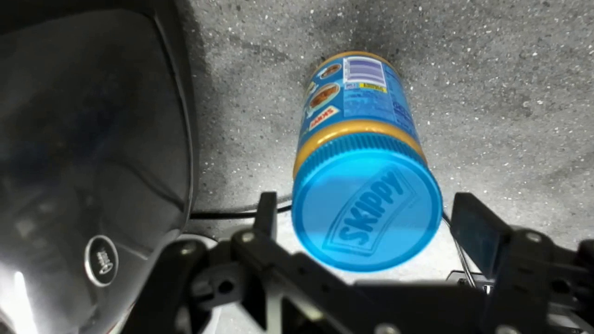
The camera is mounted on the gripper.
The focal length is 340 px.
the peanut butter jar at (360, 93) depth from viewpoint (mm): 193
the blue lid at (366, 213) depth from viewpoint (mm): 165
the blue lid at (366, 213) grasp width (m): 0.070
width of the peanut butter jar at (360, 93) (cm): 6.9
